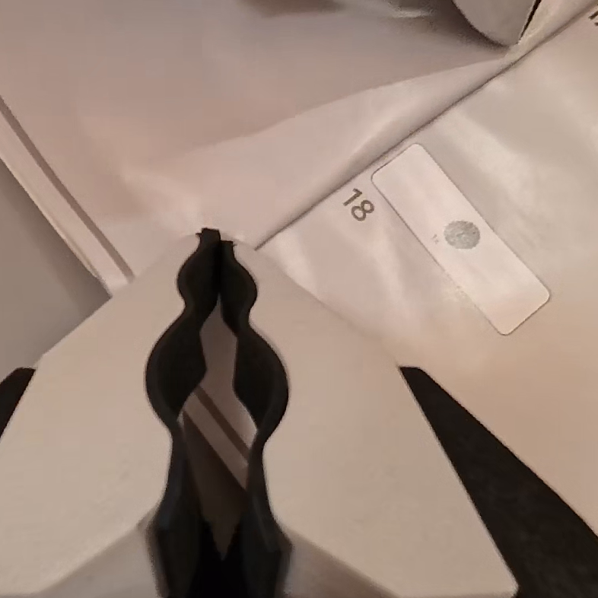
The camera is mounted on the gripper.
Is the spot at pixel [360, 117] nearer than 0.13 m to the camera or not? No
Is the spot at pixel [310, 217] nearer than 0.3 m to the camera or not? Yes
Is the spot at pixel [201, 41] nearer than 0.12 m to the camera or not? No
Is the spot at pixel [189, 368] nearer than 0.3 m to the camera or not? Yes
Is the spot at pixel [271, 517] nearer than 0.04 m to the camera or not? No
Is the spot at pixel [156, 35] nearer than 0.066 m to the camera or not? No
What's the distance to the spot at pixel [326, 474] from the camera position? 0.078 m
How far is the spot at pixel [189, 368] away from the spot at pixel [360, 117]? 0.088 m
